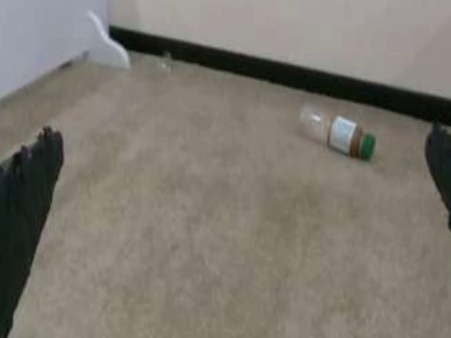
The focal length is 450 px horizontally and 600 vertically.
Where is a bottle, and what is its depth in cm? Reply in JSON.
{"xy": [340, 132], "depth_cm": 95.3}
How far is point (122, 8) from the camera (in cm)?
137.2
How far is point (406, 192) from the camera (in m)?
0.86
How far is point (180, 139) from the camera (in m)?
0.98
